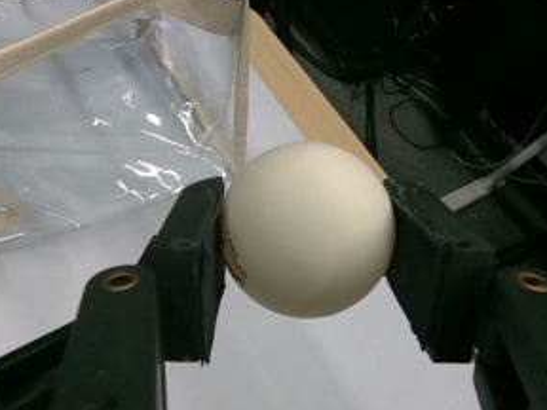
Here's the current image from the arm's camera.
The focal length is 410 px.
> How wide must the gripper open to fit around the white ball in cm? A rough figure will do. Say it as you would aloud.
four centimetres
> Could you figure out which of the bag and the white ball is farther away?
the bag
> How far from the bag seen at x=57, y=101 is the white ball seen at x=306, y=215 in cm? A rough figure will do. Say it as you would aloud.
thirty-six centimetres
